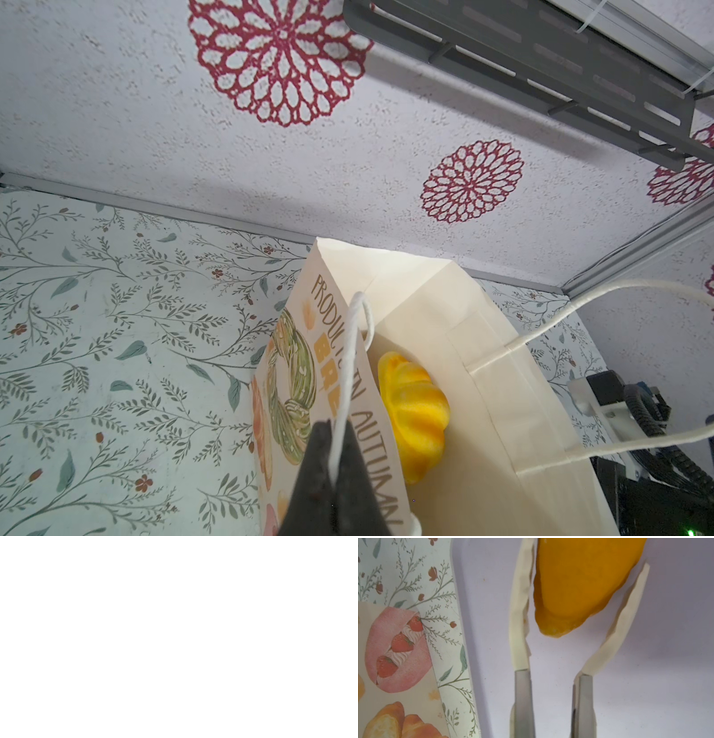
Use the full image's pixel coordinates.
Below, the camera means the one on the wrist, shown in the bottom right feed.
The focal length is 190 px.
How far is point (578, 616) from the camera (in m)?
0.114
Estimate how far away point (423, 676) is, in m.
0.224
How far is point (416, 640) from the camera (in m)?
0.227
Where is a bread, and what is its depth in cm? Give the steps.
Position in the image: (590, 564)
Edges: (536, 559), (632, 568)
Size in pixels = √((632 − 536)² + (568 − 559)²) = 96 px
Physical size ≈ 5.9 cm
Distance = focal length × physical size ÷ size in pixels = 190 × 5.9 ÷ 96 = 11.7 cm
